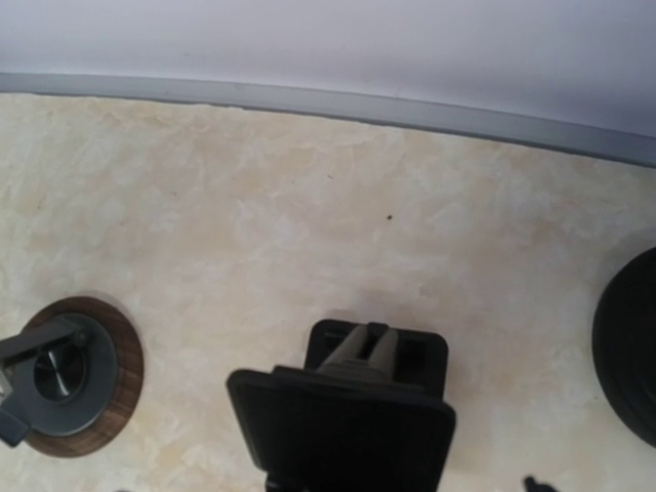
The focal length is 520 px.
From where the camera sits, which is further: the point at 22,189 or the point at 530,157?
the point at 22,189

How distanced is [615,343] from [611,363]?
0.033ft

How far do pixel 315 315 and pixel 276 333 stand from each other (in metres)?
0.023

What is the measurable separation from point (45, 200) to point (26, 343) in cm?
13.3

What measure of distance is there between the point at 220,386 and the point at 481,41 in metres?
0.236

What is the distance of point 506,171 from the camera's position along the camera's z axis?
29.4 centimetres

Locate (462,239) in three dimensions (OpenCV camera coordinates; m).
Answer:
(0.077, -0.004, 0.282)

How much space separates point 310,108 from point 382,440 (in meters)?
0.248

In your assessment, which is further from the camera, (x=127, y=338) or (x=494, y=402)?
(x=127, y=338)

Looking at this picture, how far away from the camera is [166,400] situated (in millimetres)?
270

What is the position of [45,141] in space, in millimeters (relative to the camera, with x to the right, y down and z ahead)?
(-207, -78, 359)

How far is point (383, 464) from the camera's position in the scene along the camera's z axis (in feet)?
0.514

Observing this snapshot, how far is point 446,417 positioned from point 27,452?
0.254m

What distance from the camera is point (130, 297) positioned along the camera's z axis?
29.7 centimetres

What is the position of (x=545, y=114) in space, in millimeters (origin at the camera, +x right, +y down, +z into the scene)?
(143, -85, 315)

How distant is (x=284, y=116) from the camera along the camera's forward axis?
0.332m

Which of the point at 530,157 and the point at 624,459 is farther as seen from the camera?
the point at 530,157

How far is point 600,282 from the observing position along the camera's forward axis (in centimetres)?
26.0

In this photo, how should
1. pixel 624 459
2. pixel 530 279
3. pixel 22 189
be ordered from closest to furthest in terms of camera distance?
pixel 624 459
pixel 530 279
pixel 22 189

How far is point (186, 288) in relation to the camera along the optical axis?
29.4 centimetres

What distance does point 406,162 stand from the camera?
30.6 centimetres

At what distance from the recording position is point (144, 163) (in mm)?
335

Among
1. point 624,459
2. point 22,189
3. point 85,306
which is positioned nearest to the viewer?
point 624,459
